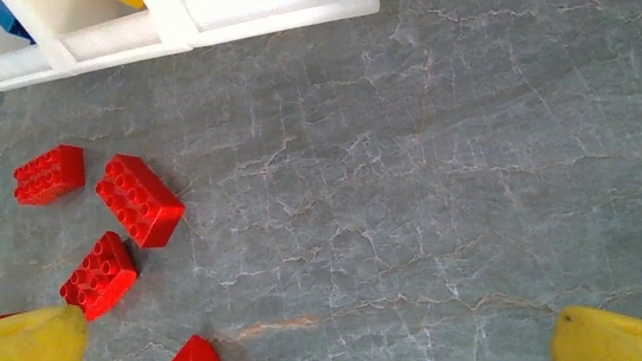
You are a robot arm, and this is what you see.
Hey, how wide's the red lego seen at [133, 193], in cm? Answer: 3.5
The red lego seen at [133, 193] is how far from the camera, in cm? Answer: 29.4
